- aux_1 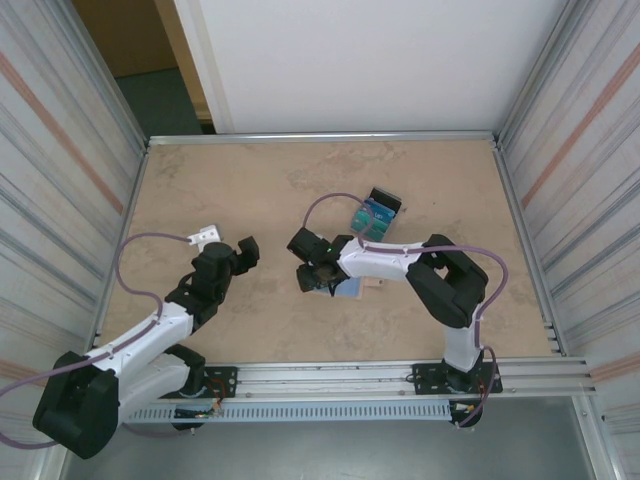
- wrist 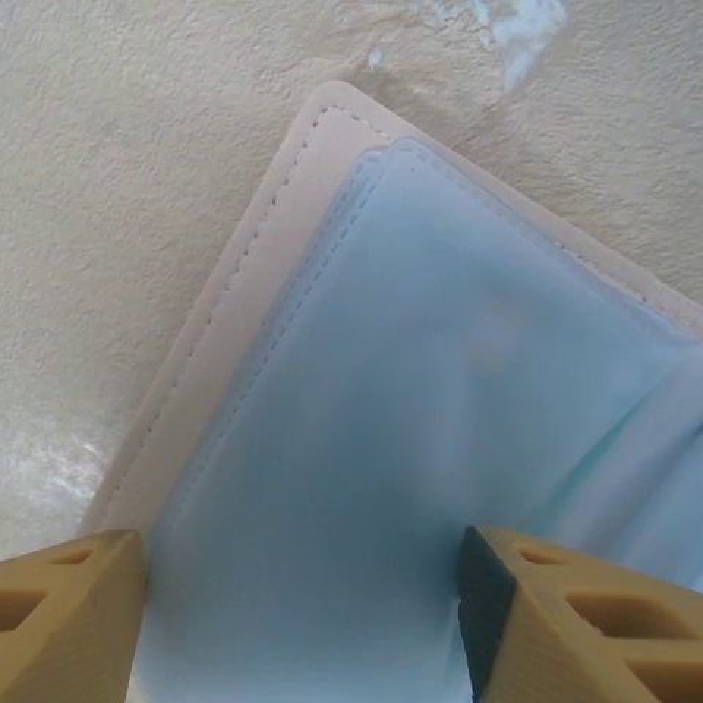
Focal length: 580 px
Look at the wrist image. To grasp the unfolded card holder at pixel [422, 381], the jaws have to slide right.
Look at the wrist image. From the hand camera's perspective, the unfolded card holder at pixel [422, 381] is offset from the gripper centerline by 2.7 cm up.
